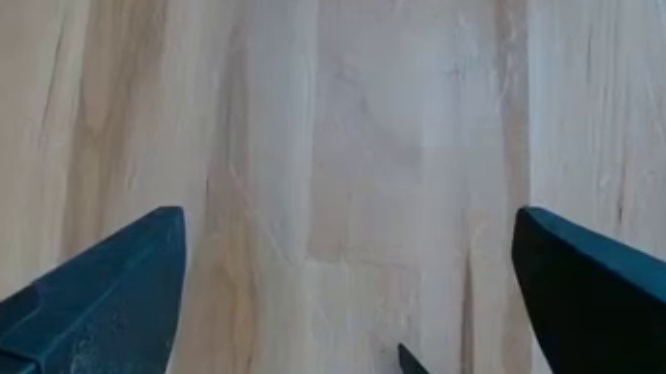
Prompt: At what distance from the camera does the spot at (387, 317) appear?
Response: Roughly 0.239 m.

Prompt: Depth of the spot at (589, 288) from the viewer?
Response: Roughly 0.087 m.

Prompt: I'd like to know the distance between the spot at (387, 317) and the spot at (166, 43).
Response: Roughly 0.133 m.

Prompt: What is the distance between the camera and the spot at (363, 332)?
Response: Roughly 0.237 m.

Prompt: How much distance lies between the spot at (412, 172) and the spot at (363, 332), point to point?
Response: Roughly 0.063 m.

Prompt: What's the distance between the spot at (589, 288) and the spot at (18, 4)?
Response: Roughly 0.224 m.

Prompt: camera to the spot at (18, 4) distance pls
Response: Roughly 0.226 m.

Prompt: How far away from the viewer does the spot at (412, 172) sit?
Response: Roughly 0.245 m.

